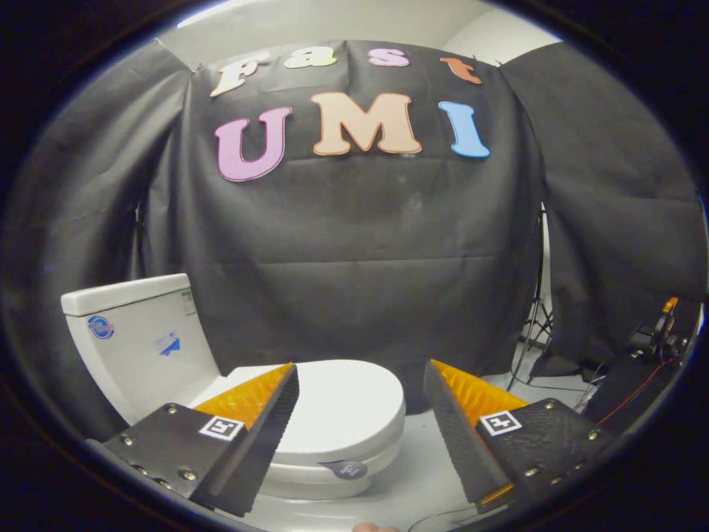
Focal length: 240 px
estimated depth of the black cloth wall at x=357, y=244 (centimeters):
74.8
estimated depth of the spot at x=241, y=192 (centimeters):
75.9
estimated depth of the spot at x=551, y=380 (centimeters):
66.1
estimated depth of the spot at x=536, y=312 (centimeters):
80.4
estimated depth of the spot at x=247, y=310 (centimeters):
77.3
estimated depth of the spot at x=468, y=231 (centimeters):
72.3
